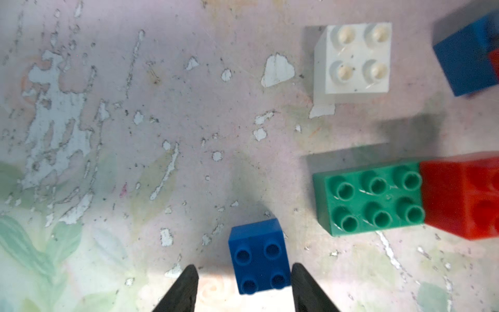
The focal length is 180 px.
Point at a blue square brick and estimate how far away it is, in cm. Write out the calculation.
Position in the image: (258, 257)
Opposite edges: (232, 262), (286, 251)
Apparent size = sqrt((286 - 232)**2 + (262 - 251)**2) = 55 px
Actual size ~ 2.9 cm
Distance = focal length * actual size / apparent size = 180 * 2.9 / 55 = 9.5 cm
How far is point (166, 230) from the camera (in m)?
0.119
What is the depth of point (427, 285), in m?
0.112
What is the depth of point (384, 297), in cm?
11.4
